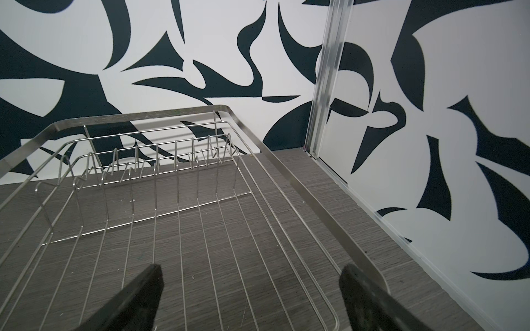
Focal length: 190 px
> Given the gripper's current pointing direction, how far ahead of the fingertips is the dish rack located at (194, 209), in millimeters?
approx. 192 millimetres
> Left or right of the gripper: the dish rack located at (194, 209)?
left
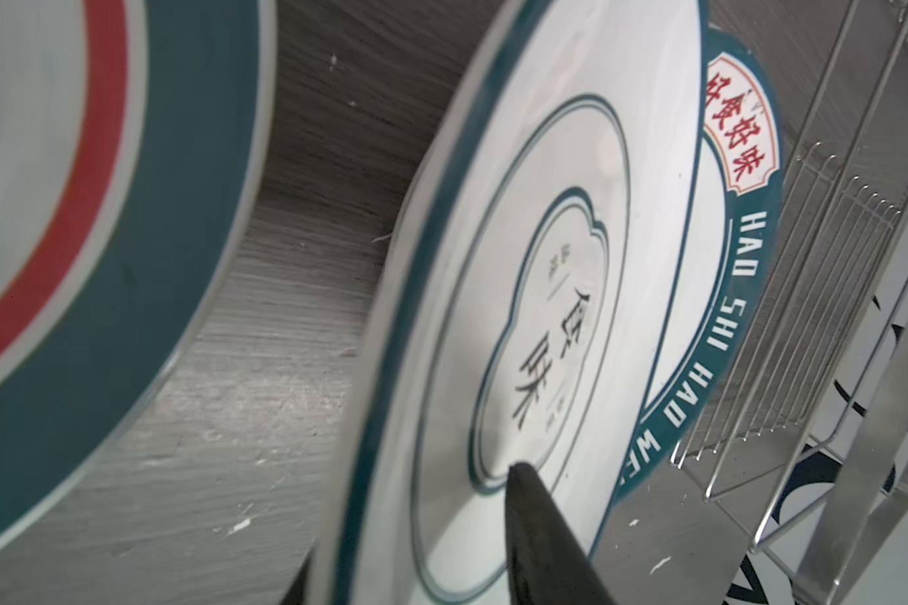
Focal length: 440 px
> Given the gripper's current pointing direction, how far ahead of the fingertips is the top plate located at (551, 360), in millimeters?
approx. 31 millimetres
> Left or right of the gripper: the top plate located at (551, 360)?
right
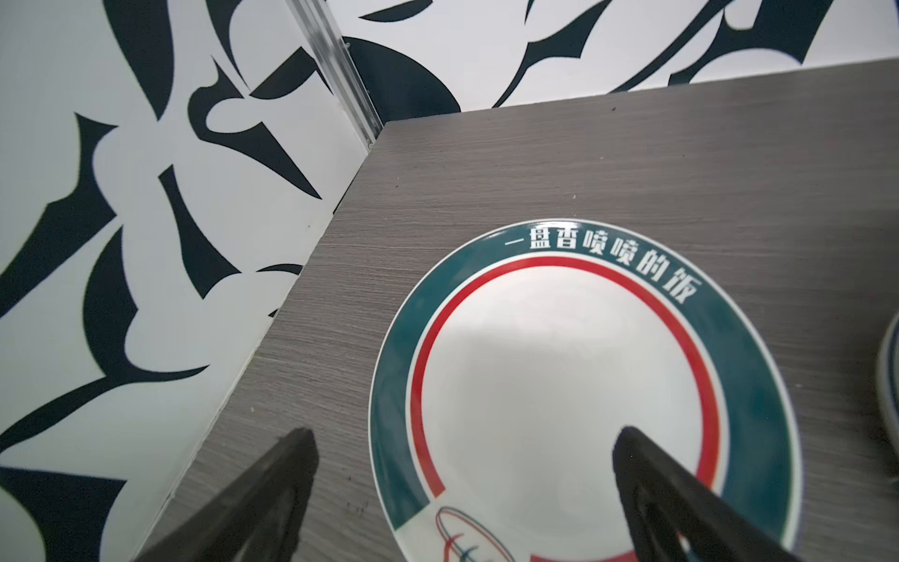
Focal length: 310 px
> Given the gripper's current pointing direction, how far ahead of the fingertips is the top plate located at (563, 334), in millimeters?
approx. 94 millimetres
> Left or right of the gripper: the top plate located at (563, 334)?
right
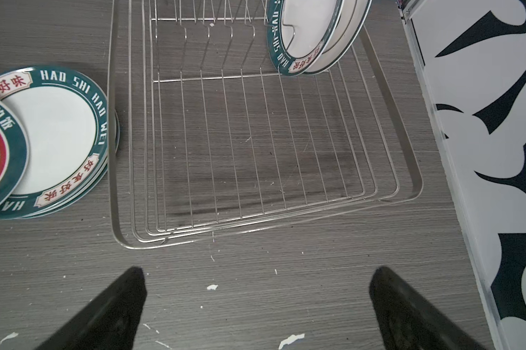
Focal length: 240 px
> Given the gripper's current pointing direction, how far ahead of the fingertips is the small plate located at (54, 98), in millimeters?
approx. 236 millimetres
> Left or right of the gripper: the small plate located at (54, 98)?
left
